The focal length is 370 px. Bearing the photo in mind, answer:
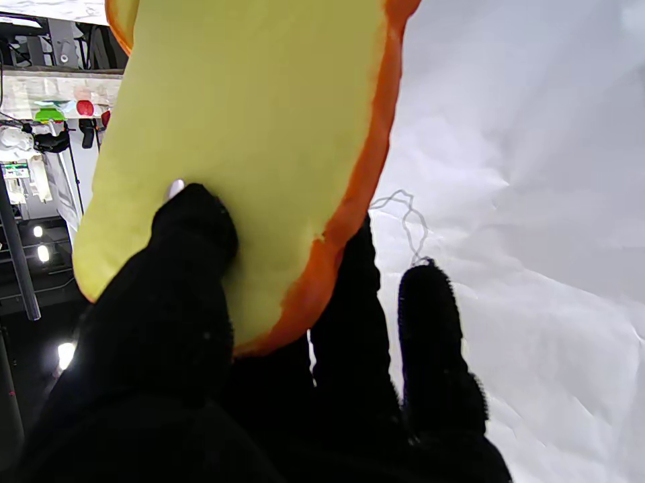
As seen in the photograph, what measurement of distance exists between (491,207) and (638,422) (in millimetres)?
379

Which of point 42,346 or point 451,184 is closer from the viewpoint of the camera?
point 451,184

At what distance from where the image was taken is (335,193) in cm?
9.6

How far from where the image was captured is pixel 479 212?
0.73 metres

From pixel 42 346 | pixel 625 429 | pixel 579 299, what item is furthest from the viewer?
pixel 42 346

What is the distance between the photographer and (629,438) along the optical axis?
0.52 m

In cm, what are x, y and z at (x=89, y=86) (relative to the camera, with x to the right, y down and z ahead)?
(-95.0, -63.4, 141.6)

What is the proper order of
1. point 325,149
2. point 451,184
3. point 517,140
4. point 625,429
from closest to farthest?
point 325,149 < point 625,429 < point 517,140 < point 451,184

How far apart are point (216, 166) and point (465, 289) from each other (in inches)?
28.13

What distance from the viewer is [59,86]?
1.35m

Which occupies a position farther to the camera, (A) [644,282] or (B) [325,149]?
(A) [644,282]

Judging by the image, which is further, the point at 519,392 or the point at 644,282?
the point at 519,392

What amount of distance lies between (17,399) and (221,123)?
16.593 feet

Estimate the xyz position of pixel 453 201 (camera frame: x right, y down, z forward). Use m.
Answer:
(0.252, -0.077, 0.751)

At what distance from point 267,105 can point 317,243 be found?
1.64 inches

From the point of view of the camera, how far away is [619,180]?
57.8 cm

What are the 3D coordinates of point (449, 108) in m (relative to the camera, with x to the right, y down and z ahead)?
(0.225, -0.239, 0.699)

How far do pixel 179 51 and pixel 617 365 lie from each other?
65.5 cm

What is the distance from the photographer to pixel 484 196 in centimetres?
72.4

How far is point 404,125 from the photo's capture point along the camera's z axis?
73.7cm

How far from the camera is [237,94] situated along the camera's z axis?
0.11 metres

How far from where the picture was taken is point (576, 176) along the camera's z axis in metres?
0.62

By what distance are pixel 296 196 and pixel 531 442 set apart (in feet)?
2.29
